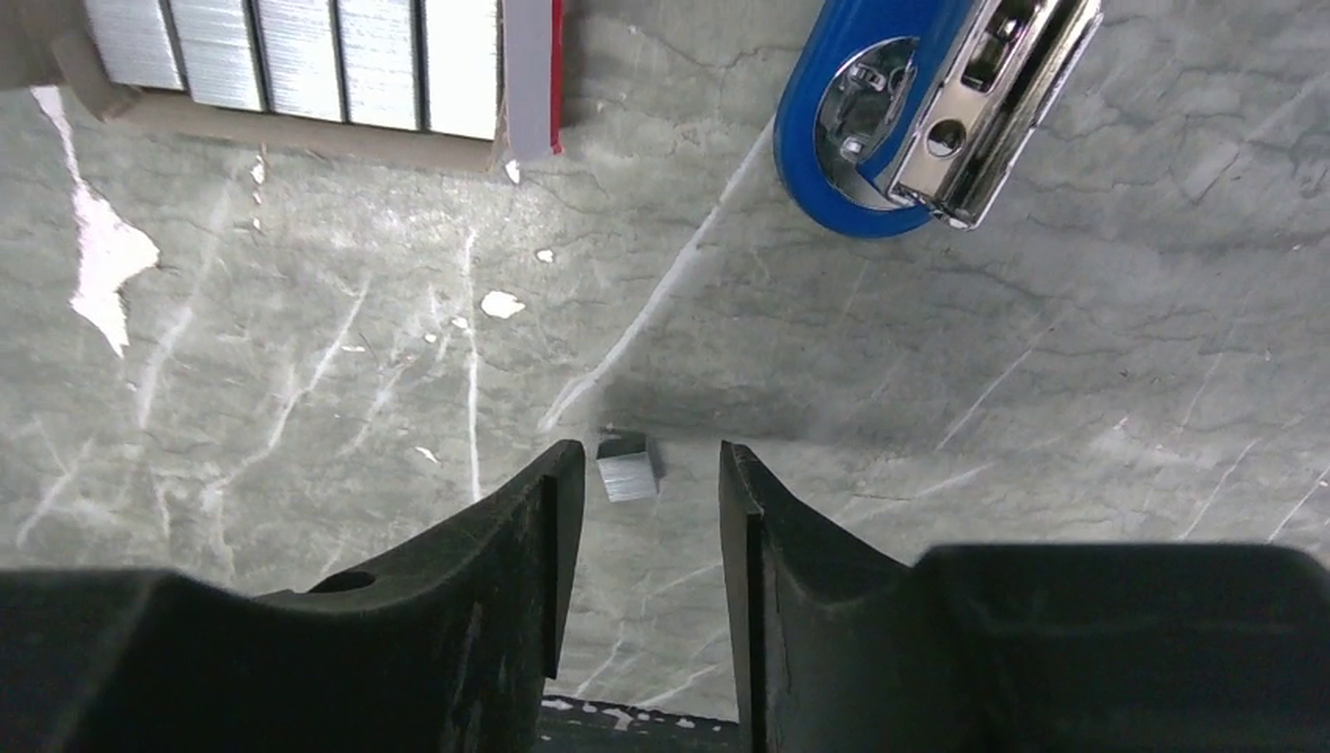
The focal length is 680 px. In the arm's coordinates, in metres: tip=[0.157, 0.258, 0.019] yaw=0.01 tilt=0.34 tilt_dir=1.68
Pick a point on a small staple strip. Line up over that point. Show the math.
Small staple strip: pixel (628, 469)
Spot straight below the gripper: (654, 425)
Offset right in the picture ≈ -0.006 m
Offset up in the picture ≈ -0.009 m
Picture right, in the arm's axes = (cos(yaw), sin(yaw)) = (cos(0.01), sin(0.01)) = (1.000, 0.010)
Picture up, in the arm's axes = (-sin(yaw), cos(yaw)) = (-0.010, 1.000)
Move = offset right × picture right + offset up × picture up = -0.006 × (1.000, 0.010) + (-0.009) × (-0.010, 1.000) = (-0.006, -0.009) m
New position = tip + move = (0.157, 0.258) + (-0.006, -0.009) = (0.151, 0.249) m
Distance to move = √((-0.006)² + (-0.009)²) = 0.011 m
Lined up before the move (within 0.02 m)? 0.011 < 0.02, so yes
